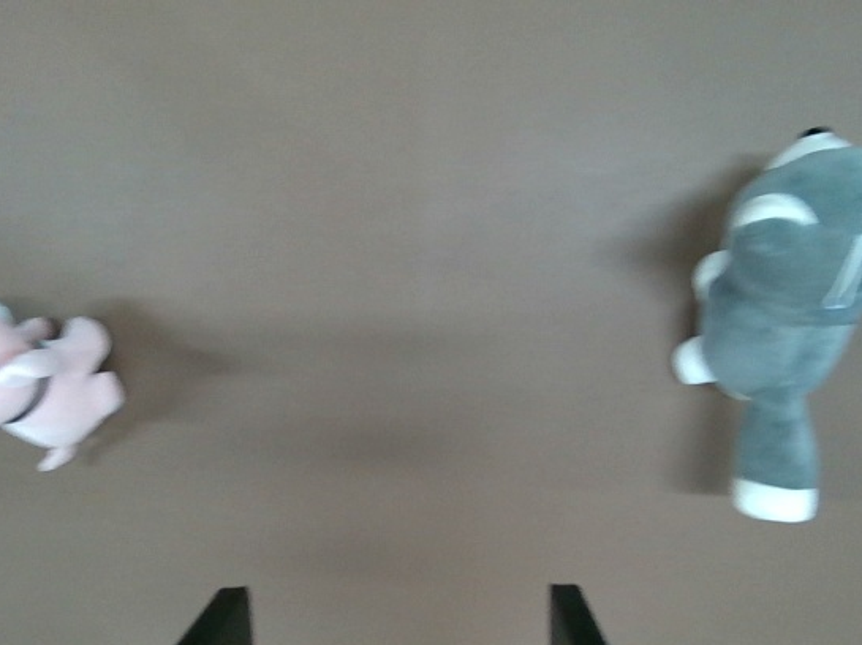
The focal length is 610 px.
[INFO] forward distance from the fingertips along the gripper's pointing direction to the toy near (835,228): 20.3 centimetres
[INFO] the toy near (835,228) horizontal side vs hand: Right
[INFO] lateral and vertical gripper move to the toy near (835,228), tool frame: Right 24.3 centimetres, up 12.6 centimetres
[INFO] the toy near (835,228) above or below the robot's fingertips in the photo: Above
